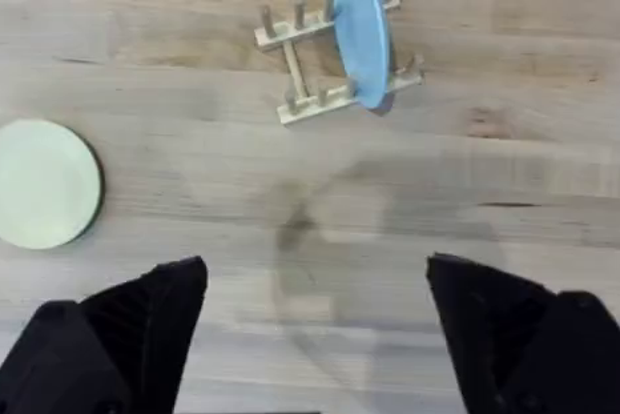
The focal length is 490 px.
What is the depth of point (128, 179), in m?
0.44
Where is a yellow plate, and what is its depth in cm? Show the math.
Pixel: (36, 184)
Edge pixels: (37, 119), (37, 249)
Size in pixels = 249 - 119 = 130 px
Actual size ≈ 11.8 cm
Depth = focal length · actual size / size in pixels = 490 · 11.8 / 130 = 44.5 cm
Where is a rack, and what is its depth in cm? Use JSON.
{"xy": [334, 100], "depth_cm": 41.7}
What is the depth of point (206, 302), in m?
0.45
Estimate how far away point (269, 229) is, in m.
0.44
